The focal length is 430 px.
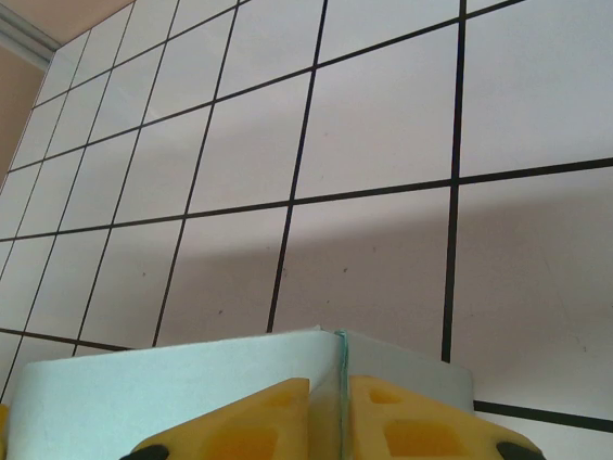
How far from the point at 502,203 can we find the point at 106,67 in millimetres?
490

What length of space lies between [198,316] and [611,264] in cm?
22.5

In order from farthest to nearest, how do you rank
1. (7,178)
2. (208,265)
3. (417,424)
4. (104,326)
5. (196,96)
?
1. (7,178)
2. (196,96)
3. (104,326)
4. (208,265)
5. (417,424)

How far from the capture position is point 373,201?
0.228 metres

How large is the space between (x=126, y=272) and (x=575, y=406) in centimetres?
30.9

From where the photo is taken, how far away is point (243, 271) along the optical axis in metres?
0.267

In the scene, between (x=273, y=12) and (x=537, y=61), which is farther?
(x=273, y=12)

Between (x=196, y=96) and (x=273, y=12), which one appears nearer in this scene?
(x=273, y=12)

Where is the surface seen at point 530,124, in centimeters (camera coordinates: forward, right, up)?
(19.3, 10.2, 4.8)

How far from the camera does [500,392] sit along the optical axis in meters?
0.162

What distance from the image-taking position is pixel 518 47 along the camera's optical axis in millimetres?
210

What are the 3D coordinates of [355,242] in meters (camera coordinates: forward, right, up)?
(0.226, 0.026, -0.007)

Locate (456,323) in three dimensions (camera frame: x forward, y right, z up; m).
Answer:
(0.181, 0.065, -0.041)

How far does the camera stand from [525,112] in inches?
7.73

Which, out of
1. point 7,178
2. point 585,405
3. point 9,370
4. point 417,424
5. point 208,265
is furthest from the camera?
point 7,178

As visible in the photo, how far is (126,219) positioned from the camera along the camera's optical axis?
0.368m

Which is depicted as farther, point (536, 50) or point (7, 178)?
point (7, 178)

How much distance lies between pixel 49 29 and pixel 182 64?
413mm

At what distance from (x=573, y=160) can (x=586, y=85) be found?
0.119ft

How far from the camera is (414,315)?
19.3cm

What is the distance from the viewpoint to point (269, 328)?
240 millimetres

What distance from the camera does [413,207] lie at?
21.3 cm

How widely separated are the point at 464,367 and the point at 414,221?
72 mm
